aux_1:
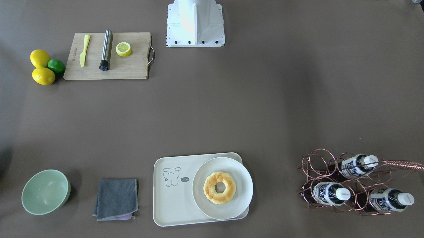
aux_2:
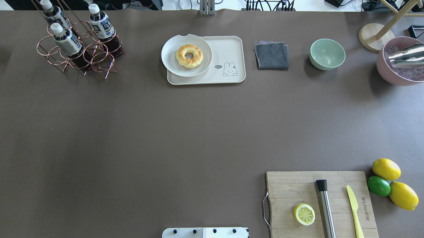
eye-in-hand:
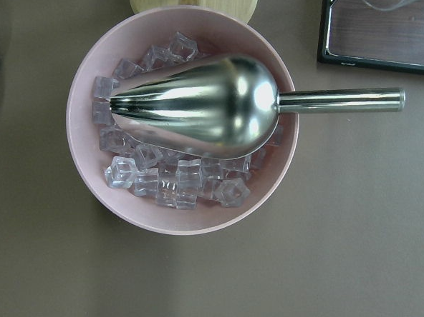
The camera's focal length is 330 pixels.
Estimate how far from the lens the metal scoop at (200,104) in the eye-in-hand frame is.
27.5 centimetres.
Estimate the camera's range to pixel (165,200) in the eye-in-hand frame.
33.1 centimetres.
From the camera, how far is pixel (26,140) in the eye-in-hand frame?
38.1 centimetres.
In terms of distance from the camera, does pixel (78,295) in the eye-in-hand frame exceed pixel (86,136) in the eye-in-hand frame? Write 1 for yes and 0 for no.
1
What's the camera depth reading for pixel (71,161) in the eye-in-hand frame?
38.1 centimetres.
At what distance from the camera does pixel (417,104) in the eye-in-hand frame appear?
38.8 centimetres.
